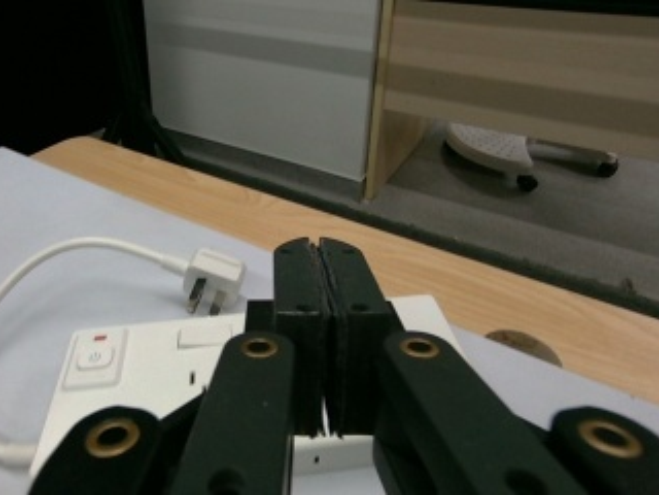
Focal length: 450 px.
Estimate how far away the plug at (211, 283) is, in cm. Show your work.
Real size ≈ 3.4 cm
Edges: (186, 276), (238, 292)
Apparent size = √((238 − 186)² + (292 − 276)²) = 54 px
Depth = focal length × real size / apparent size = 450 × 3.4 / 54 = 28.3 cm
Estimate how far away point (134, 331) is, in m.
0.25
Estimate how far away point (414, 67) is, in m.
1.24
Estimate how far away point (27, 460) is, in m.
0.21
